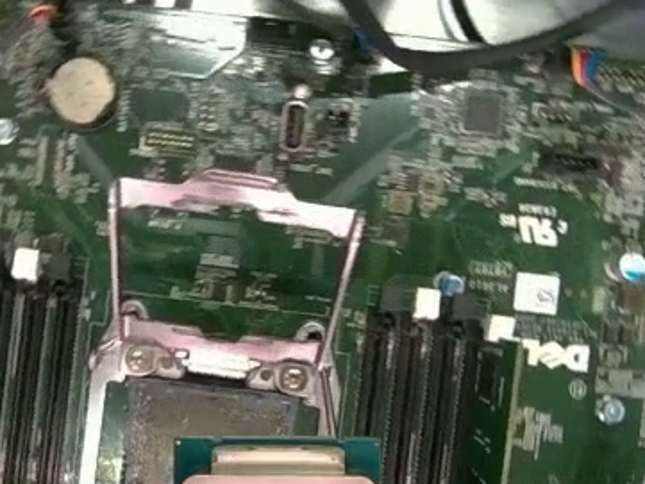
From the viewpoint of this photo, point 20,54 is 21.4 centimeters away.
The distance from the camera to point 38,415 comes out to 20.8 centimeters.
The distance from the camera to the green motherboard @ 472,163 comes out to 22.6 centimeters.
Measured from the camera, the socket @ 204,417 is 21.1 centimeters away.
The depth at point 501,165 is 22.7 centimeters.
The photo places point 583,393 at a depth of 22.6 centimeters.
From where the picture was taken, point 90,118 is about 20.9 centimeters away.
